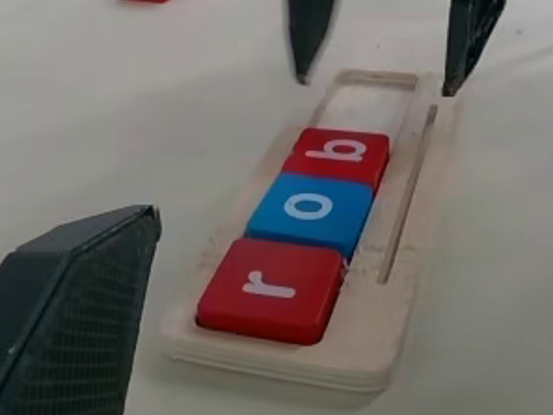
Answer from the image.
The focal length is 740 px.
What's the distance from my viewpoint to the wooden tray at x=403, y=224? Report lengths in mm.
207 millimeters
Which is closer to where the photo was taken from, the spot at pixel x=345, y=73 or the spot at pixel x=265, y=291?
the spot at pixel x=265, y=291
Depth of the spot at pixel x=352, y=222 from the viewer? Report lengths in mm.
201 millimeters
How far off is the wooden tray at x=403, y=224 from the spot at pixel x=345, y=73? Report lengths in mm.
98 millimeters
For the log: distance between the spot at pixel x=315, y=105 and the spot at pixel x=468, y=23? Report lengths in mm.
67 millimeters
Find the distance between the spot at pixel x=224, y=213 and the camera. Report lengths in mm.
239 millimeters
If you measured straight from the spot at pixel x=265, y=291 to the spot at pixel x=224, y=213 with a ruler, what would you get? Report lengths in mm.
65 millimeters
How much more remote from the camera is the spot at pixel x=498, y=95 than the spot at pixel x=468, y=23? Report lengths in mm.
39 millimeters
